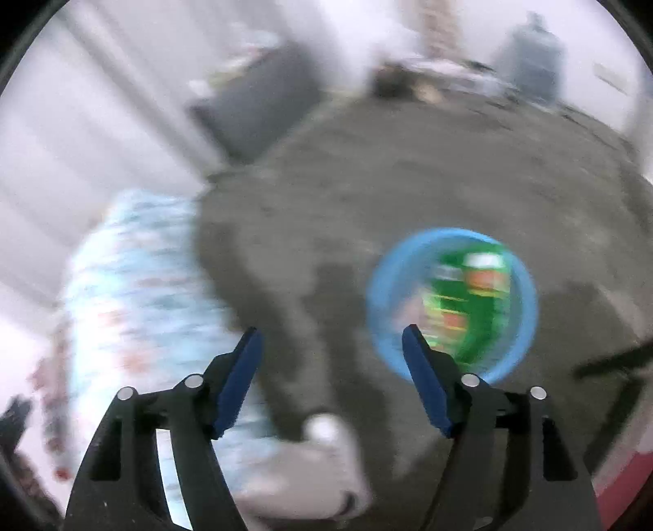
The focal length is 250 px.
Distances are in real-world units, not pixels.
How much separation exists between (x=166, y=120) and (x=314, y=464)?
134.2cm

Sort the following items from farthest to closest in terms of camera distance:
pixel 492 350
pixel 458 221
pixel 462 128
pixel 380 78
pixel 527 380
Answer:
pixel 380 78, pixel 462 128, pixel 458 221, pixel 527 380, pixel 492 350

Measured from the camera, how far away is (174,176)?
100.2 centimetres

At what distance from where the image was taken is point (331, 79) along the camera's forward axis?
3.513 ft

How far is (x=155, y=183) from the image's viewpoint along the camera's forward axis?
97.2 centimetres

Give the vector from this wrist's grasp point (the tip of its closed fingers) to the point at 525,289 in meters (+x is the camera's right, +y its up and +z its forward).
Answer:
(0.297, 0.005, 0.179)

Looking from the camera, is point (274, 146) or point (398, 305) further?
point (274, 146)

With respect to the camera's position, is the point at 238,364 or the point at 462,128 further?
the point at 462,128

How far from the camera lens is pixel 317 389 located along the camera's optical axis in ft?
1.79

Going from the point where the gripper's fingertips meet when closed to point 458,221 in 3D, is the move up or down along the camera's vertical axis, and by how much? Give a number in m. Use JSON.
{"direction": "up", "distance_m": 0.162}

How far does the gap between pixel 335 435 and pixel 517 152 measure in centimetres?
96.8

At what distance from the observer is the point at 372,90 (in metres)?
1.02

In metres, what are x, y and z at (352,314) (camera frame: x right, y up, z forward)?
(0.047, -0.106, 0.597)

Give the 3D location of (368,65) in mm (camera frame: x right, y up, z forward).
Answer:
(188, 1073, 1005)

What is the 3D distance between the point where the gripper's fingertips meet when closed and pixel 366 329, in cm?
45.9

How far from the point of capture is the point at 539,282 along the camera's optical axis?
45.7cm

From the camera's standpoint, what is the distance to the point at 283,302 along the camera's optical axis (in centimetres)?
67.6

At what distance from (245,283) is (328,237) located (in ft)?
0.97

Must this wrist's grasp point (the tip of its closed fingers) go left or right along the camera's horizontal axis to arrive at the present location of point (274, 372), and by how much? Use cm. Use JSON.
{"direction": "left", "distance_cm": 14.9}

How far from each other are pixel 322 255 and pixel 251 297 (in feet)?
0.81

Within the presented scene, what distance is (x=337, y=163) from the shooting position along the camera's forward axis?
84.4cm

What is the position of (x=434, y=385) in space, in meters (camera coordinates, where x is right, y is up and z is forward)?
(0.035, -0.040, 0.075)

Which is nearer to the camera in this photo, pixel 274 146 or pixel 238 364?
pixel 238 364

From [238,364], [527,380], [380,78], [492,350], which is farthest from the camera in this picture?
[380,78]

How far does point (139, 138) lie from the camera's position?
0.76 metres

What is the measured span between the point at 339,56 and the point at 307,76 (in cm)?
19.1

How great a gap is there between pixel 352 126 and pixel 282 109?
0.36m
